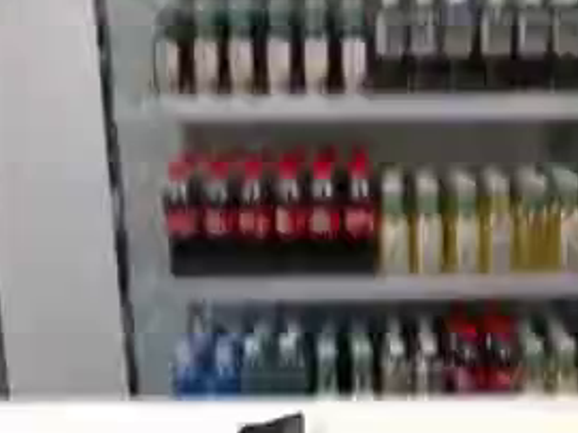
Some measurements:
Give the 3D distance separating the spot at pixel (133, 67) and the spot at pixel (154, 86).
0.06m
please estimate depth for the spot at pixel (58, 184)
2.13m
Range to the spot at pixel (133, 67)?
1.42m
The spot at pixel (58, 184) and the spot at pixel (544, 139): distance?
1.35m
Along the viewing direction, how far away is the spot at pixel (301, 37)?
1.43m
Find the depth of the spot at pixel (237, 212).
1.45m
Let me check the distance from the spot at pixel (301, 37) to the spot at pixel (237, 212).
0.37m
